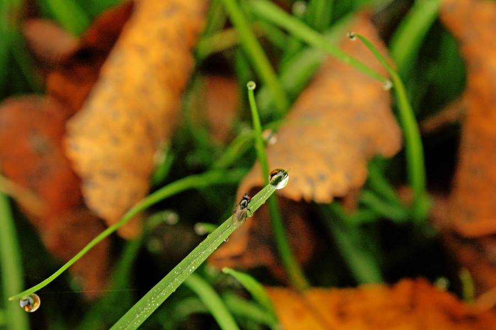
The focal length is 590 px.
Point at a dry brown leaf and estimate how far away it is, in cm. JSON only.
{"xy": [319, 154], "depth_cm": 7.1}
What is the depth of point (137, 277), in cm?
8.5
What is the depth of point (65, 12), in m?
0.096
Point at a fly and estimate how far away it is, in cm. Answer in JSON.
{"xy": [241, 211], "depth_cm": 6.2}
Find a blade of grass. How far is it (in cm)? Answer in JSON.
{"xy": [143, 206], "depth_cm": 7.2}
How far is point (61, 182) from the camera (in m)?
0.081
